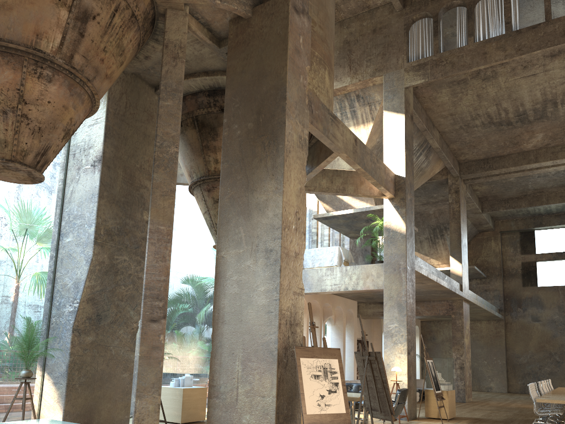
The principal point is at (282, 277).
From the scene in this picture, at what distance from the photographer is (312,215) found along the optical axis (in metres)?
18.2

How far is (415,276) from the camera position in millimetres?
13956

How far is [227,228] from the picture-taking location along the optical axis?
22.2ft

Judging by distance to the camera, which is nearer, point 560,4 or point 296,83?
point 296,83

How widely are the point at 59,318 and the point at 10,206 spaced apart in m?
38.1

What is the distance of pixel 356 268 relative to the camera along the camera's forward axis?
44.5ft

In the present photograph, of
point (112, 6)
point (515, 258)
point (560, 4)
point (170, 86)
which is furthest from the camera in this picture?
point (515, 258)

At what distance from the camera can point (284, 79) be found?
21.7 ft

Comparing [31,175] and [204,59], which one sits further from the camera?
[204,59]

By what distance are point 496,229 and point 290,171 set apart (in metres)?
23.7

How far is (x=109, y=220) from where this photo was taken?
8.24m

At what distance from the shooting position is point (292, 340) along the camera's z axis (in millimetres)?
6293

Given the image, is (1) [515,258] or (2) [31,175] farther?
(1) [515,258]

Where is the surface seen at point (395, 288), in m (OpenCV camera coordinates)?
(2.91, 0.28, 12.46)

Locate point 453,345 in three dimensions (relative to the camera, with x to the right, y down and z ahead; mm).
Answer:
(6528, 2600, 18475)

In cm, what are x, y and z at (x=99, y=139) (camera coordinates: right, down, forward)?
(-315, -236, 833)

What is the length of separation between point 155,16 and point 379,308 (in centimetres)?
1529

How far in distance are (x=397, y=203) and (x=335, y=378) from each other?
7895 millimetres

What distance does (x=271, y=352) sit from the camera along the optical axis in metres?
6.05

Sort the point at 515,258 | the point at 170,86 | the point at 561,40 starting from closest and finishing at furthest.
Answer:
the point at 170,86, the point at 561,40, the point at 515,258

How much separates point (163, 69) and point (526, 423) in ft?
37.6

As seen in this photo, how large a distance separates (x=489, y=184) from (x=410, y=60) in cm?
1003

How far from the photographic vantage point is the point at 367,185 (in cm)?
1278
